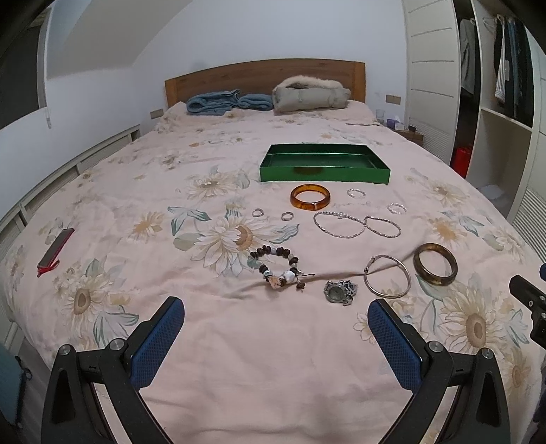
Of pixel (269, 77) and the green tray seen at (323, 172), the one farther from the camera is pixel (269, 77).
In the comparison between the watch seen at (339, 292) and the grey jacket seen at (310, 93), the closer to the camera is the watch.
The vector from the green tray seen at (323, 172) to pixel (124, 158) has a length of 41.7 inches.
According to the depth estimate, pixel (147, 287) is 9.7 inches from the camera.
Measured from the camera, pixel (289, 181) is 18.8 inches away.
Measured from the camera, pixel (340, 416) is 4.9 inches away.
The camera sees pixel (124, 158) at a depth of 37.0 inches.
